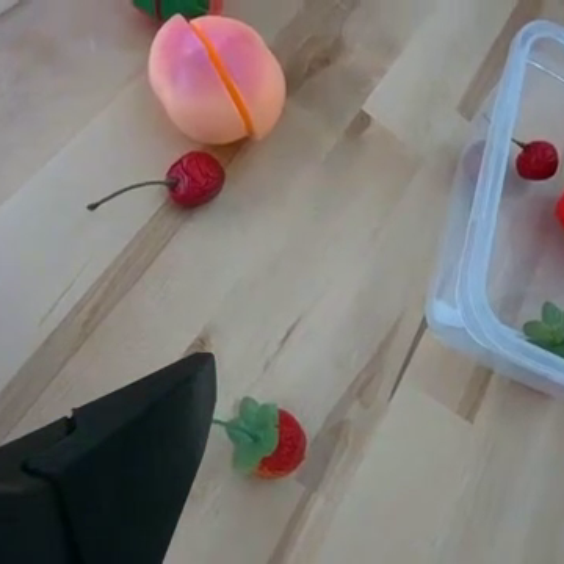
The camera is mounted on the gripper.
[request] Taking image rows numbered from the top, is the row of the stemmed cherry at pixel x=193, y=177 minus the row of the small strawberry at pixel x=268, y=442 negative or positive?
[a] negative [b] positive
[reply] [a] negative
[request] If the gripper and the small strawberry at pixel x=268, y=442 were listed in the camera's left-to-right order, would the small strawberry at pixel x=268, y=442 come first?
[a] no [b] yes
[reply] [b] yes
